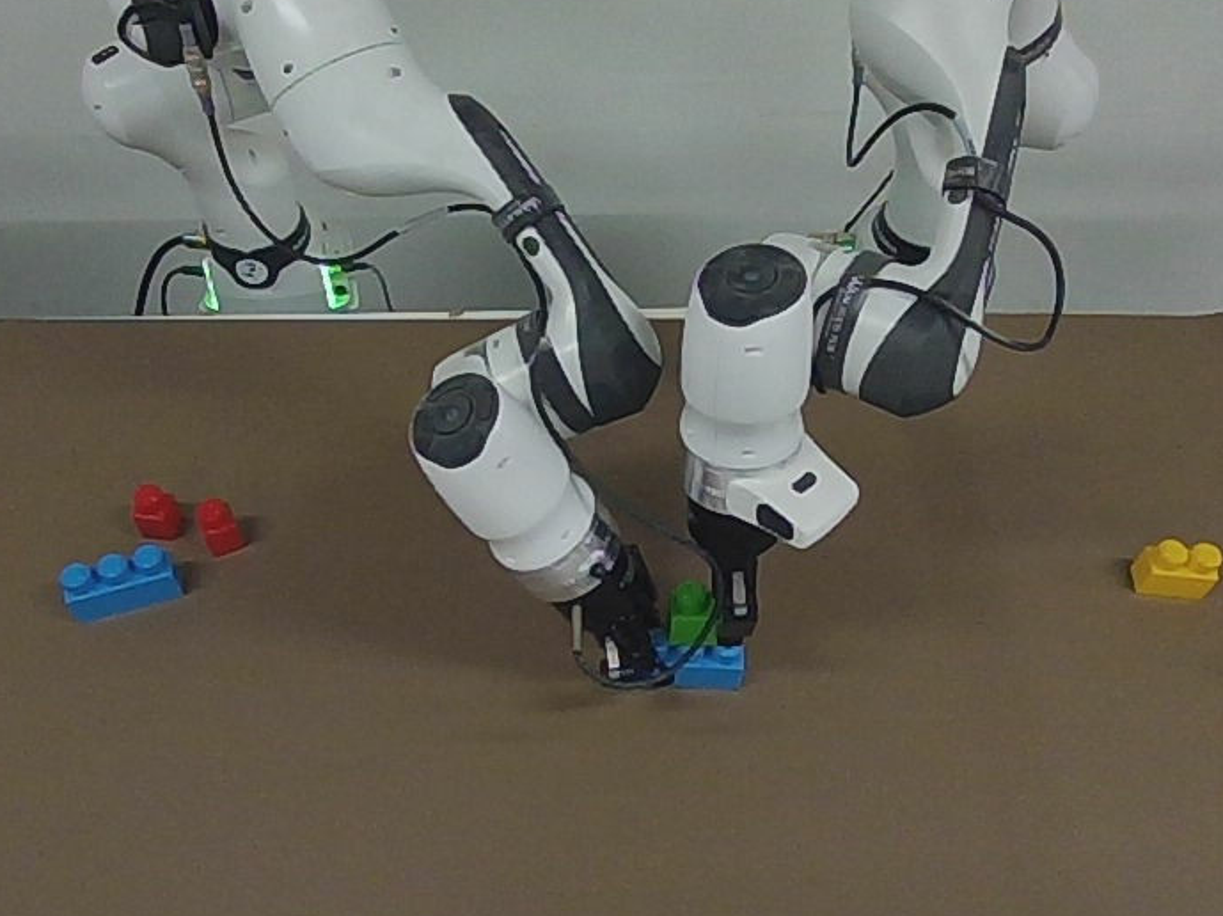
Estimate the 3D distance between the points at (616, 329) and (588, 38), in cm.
105.6
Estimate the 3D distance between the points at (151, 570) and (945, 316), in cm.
71.5
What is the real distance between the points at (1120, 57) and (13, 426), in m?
1.65
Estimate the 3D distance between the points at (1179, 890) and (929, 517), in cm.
39.3
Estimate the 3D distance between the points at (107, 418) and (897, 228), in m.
0.92
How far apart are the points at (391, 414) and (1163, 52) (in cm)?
137.9
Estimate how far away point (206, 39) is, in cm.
79.8
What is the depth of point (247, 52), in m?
0.78
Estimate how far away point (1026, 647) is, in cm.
99.8
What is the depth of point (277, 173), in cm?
121.2
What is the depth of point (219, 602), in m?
1.01
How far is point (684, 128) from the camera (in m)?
1.78
